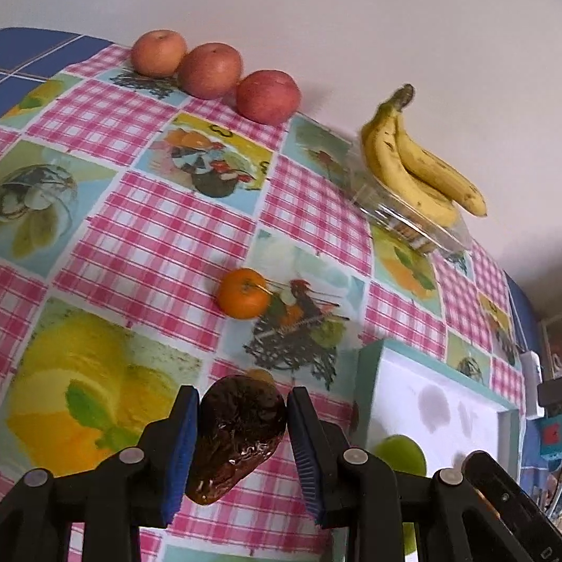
Question: If this image loads line by line from the bottom up, which of the dark brown wrinkled fruit at (243, 410) or the tangerine at (243, 296) appears on screen first?
Options: the dark brown wrinkled fruit | the tangerine
Answer: the dark brown wrinkled fruit

Question: Considering only the tangerine at (243, 296) and the dark brown wrinkled fruit at (243, 410), is the tangerine at (243, 296) in the foreground or the background?
Options: the background | the foreground
Answer: the background

